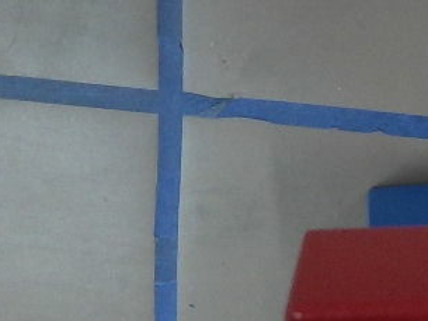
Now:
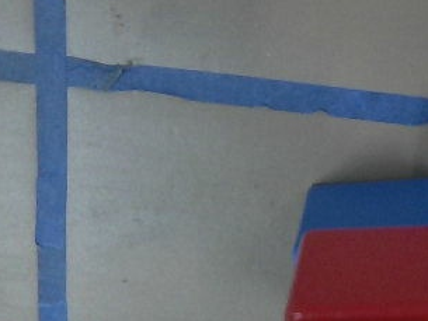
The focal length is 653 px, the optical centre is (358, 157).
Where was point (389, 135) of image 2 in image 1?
out of view
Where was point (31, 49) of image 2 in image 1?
[155, 87]
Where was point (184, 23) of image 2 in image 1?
[274, 65]
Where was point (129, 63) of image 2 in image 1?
[231, 97]
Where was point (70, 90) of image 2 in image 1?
[185, 117]
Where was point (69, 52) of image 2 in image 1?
[185, 88]
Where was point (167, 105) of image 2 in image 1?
[260, 128]
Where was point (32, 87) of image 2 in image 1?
[156, 115]
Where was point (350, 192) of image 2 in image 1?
[402, 194]
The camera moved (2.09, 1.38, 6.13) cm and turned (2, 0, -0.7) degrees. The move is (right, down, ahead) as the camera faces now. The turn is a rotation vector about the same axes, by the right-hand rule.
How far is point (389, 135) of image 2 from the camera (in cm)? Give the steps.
In image 1: out of view, so can't triangulate
Depth ≈ 21.4 cm
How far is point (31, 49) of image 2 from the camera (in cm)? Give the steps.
In image 1: (155, 87)
Lens distortion: small
Corrected for the turn = (155, 87) rotated by (-2, 0, 0.7) degrees = (156, 108)
Parallax in x = 156 - 31 = 125 px
Pixels from centre = 156 - 358 = -202 px
Depth = (focal length * move right - pixels from centre * move ahead) / parallax = (653 * 2.09 - (-202) * 6.13) / 125 = (1364.77 - (-1238.26)) / 125 = 2603.03 / 125 = 20.8 cm
